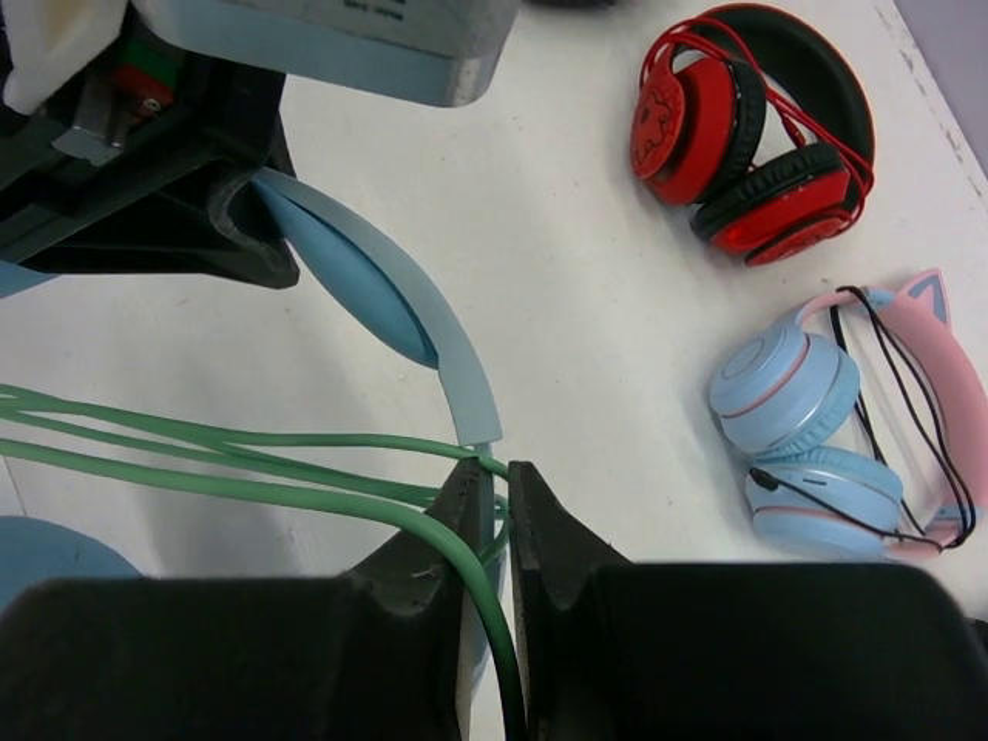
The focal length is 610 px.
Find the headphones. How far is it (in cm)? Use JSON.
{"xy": [698, 124], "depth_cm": 34.6}
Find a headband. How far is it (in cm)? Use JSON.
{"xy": [914, 312], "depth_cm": 41.2}
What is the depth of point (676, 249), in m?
0.414
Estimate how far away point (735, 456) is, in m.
0.397
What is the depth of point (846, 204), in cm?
37.3
